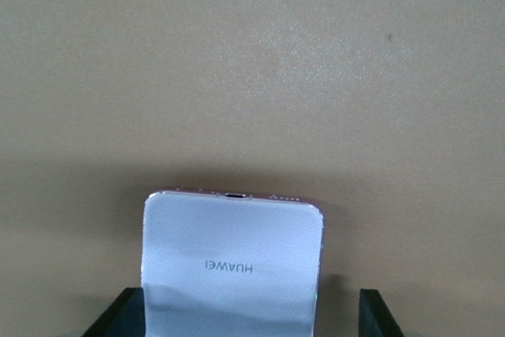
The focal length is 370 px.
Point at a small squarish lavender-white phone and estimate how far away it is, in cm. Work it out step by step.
Position in the image: (231, 264)
Endpoints: (142, 284), (316, 291)
Span in the image = √((316 − 142)² + (291 − 284)²) = 174 px
True span ≈ 7.2 cm
Distance = focal length × true span ÷ span in the image = 370 × 7.2 ÷ 174 = 15.3 cm
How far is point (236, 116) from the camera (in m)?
0.159
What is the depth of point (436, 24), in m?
0.157
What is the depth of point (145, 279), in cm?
14.9
